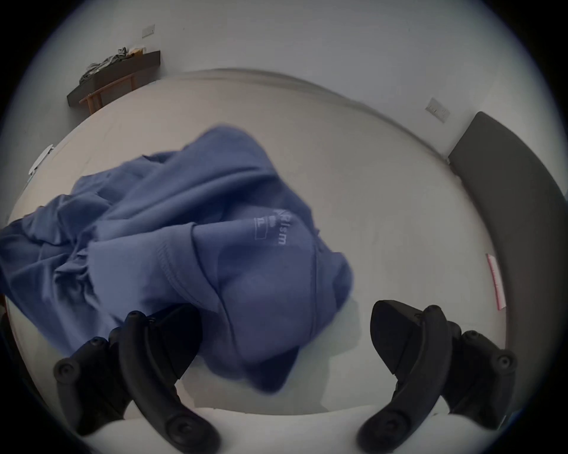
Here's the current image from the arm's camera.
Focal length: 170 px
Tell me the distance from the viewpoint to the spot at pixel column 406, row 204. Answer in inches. Roughly 9.7 inches
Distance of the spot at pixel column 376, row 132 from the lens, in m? Roughly 0.433 metres
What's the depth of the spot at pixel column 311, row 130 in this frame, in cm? Roughly 31.0 centimetres
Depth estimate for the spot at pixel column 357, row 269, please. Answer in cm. Roughly 15.9 centimetres
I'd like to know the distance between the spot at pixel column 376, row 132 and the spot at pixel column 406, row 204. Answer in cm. Roughly 33.2 centimetres
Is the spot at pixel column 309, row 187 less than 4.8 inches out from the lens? No
